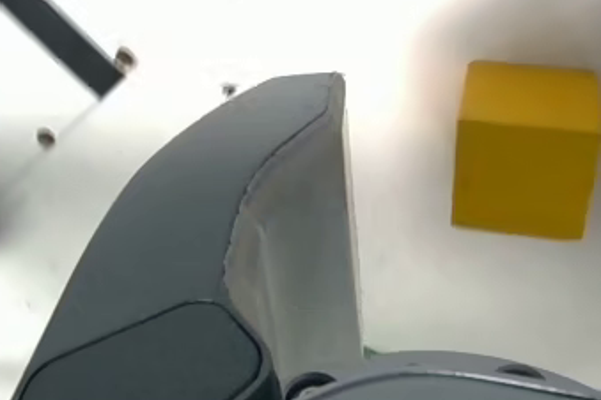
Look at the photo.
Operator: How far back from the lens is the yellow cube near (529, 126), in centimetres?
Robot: 19.3
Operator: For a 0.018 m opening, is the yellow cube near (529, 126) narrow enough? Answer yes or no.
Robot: No
